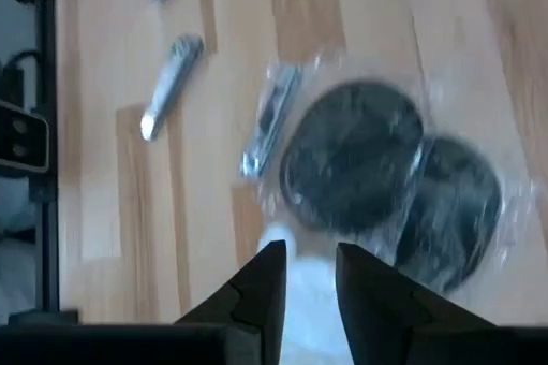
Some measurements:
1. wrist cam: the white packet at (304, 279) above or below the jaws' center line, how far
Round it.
Down 2 inches
